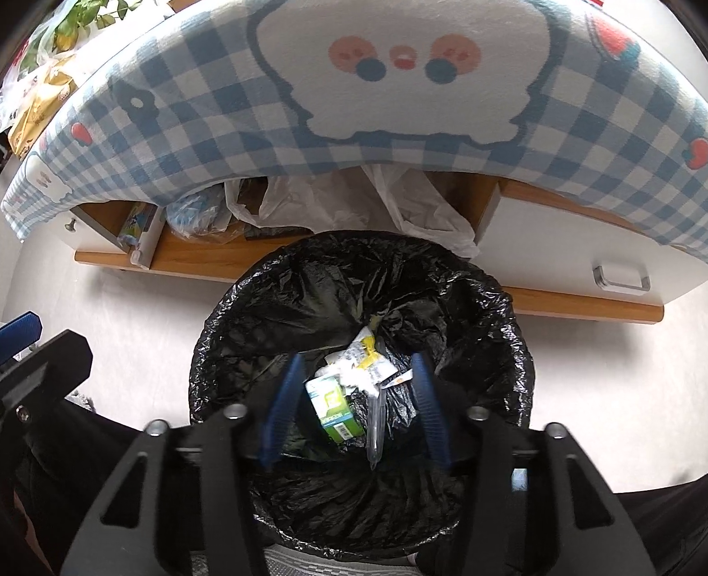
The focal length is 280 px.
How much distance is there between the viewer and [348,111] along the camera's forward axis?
0.319 feet

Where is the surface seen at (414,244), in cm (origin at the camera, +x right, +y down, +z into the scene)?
(4.9, -3.5, 22.1)

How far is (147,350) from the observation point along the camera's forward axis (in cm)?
50.3

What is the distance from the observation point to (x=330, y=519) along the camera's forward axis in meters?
0.186

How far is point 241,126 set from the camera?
109mm

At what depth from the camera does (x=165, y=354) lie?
19.40 inches

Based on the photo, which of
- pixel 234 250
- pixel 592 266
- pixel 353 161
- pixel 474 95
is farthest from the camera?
pixel 234 250

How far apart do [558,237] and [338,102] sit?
207 millimetres

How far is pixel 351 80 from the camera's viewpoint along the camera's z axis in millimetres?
82

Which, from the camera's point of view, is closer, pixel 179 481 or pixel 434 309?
pixel 179 481

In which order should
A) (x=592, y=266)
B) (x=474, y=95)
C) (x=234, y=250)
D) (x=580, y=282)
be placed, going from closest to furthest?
(x=474, y=95)
(x=592, y=266)
(x=580, y=282)
(x=234, y=250)

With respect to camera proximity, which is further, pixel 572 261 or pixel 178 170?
pixel 572 261

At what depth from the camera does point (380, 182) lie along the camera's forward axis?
0.752ft

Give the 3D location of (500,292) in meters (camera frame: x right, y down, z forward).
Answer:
(0.115, 0.003, 0.197)

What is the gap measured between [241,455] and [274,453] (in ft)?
0.042

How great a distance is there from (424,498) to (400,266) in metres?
0.216

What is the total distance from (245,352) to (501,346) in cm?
23.4

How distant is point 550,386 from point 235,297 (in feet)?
1.677

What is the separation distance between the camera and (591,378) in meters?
0.372

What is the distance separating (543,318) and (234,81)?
1.798ft

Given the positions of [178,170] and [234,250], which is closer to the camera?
[178,170]

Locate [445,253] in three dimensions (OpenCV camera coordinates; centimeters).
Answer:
(7.3, -2.8, 21.2)

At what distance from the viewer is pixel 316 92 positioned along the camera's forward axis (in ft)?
0.294
